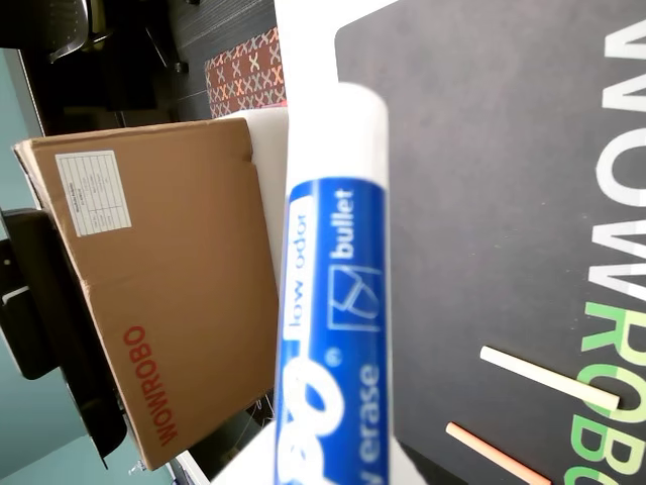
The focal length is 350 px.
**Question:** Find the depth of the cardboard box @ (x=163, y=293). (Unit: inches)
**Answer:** 16.2 in

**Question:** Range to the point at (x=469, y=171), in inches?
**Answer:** 9.2 in

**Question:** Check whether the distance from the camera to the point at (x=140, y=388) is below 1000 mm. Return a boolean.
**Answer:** True

